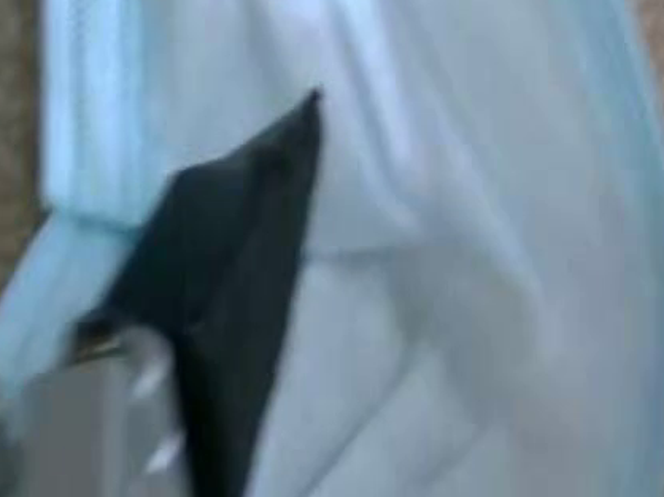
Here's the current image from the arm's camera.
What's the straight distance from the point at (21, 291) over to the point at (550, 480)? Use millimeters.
approx. 103 mm
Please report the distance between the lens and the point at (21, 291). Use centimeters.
approx. 14.5 cm
